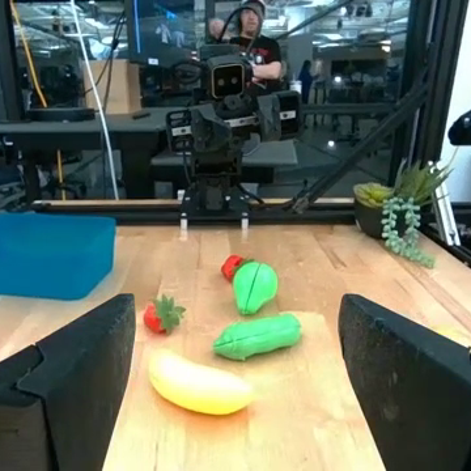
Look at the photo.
Q1. Where would you grab the strawberry at (164, 313), its left or right side, to pull it out toward the nearest side edge of the image?
A1. left

Q2. Suppose a sheet of paper hides the photo's left half. Would most of the strawberry at (164, 313) be hidden?
A2. yes

